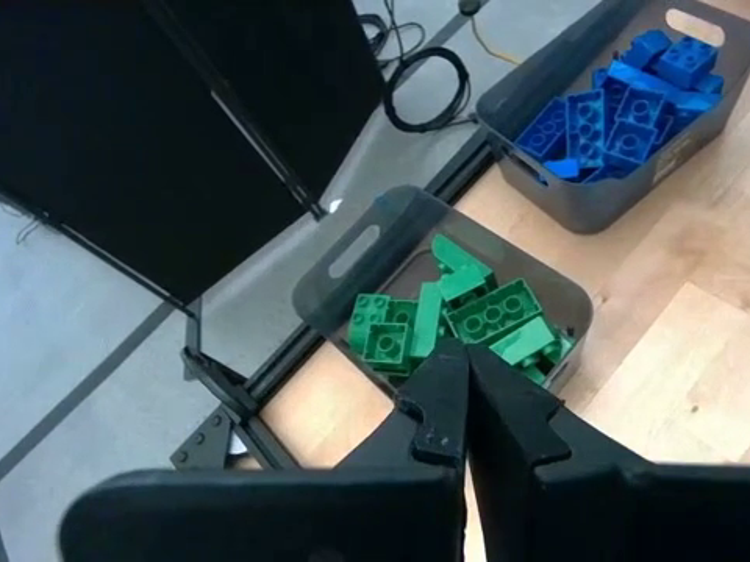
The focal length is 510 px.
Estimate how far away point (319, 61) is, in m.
1.506
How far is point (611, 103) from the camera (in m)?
0.432
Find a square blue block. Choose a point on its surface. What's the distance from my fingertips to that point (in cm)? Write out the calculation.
Where the fingertips would meet: at (462, 374), depth ≈ 11.0 cm
Square blue block: at (652, 41), depth ≈ 44.4 cm
Ahead = object depth - fingertip depth = 44.4 - 11.0 = 33.4 cm
Right of the fingertips ≈ 19.9 cm
Down from the fingertips ≈ -23.6 cm
Total distance = √(ahead² + right² + down²) = √(33.4² + 19.9² + (-23.6)²) = 45.5 cm
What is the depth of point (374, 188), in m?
1.667
